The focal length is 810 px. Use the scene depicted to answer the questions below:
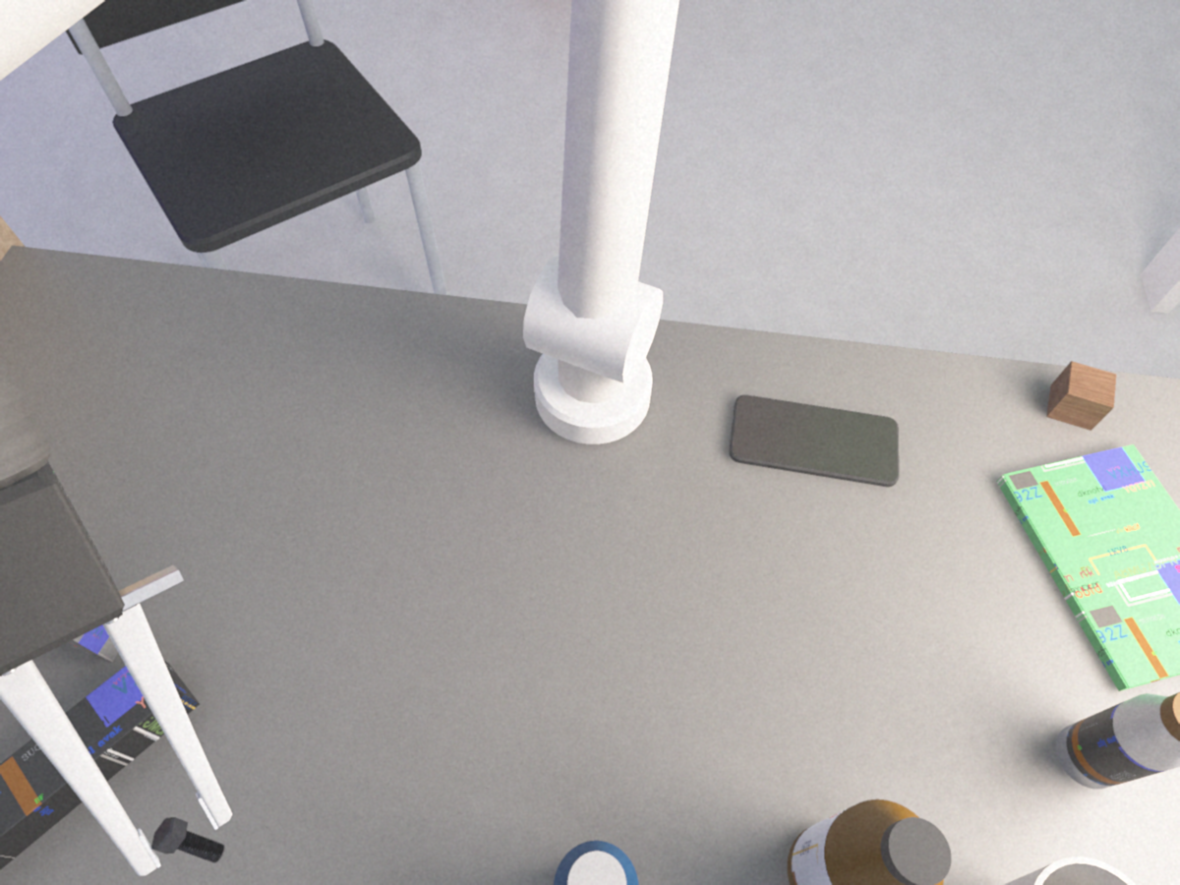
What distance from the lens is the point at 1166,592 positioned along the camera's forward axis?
62.3 centimetres

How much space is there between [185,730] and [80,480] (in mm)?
444

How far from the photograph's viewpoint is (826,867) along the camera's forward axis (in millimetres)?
446

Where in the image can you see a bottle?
(870, 849)

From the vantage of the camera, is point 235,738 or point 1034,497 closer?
point 235,738

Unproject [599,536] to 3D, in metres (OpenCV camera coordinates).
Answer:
(0.008, 0.077, 0.658)

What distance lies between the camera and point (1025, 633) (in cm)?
61.7

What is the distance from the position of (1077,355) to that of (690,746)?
161.3 centimetres

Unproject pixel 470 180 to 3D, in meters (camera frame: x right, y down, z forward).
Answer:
(-0.304, -0.667, 2.055)

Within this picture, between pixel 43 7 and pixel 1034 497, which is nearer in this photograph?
pixel 43 7

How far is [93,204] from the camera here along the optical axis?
200.2 cm

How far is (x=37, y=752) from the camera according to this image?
1.749ft

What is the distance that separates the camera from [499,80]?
2.272m

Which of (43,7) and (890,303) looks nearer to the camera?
(43,7)

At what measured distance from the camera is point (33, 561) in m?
0.276

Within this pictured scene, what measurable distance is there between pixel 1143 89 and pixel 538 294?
96.89 inches

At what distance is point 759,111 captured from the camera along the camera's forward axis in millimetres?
2206

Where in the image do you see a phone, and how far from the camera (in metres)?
(815, 441), 0.697 metres

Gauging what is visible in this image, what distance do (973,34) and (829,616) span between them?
2423mm
